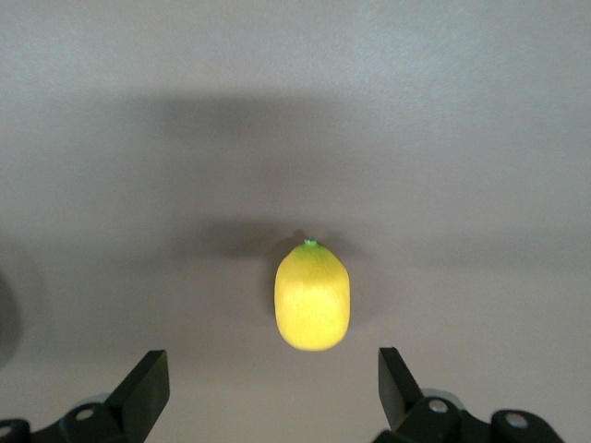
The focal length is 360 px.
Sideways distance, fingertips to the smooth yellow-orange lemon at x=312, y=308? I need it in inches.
right 0.9
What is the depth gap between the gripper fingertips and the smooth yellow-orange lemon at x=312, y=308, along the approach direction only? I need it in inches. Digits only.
3.4
